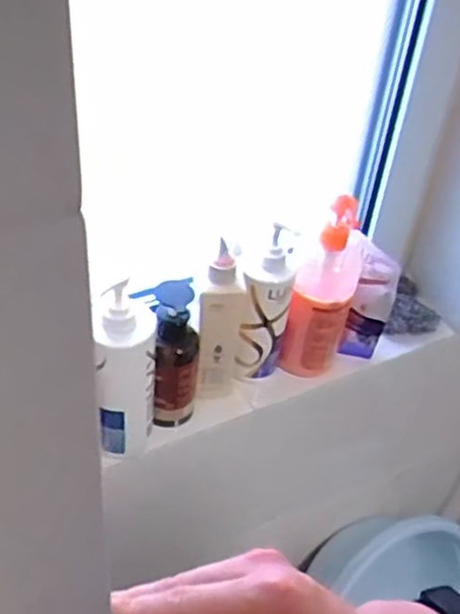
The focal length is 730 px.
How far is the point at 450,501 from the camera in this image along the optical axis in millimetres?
1394

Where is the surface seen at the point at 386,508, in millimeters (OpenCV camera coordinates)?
(304, 390, 1386)

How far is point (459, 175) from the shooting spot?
3.688 feet

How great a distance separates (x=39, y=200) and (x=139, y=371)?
23.80 inches

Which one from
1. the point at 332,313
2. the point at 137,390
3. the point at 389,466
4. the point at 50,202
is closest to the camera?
the point at 50,202

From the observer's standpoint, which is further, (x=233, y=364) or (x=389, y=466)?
(x=389, y=466)

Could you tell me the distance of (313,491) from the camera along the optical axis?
1.344 m

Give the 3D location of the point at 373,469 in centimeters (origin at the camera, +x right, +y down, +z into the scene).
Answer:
(26.9, 30.5, 135.0)

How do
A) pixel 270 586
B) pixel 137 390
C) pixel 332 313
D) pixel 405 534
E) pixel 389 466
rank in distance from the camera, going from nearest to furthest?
pixel 270 586 < pixel 137 390 < pixel 332 313 < pixel 405 534 < pixel 389 466

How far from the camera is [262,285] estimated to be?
0.826 meters

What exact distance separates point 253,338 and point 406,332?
25.2 cm

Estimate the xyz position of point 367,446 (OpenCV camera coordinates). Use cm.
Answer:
(25.4, 25.7, 132.9)

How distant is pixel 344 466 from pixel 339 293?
519mm

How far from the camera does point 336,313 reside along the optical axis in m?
0.878

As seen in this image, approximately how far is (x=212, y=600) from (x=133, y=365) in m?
0.426

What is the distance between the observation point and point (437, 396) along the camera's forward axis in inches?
50.59

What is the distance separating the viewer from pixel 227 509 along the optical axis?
1346 mm

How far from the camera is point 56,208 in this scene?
0.528 feet

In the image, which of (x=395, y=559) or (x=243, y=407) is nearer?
(x=243, y=407)

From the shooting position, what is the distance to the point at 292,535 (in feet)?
4.493

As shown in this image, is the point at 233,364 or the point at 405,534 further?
the point at 405,534

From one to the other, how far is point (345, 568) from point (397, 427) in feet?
0.916

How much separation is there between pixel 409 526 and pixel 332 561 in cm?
14.3
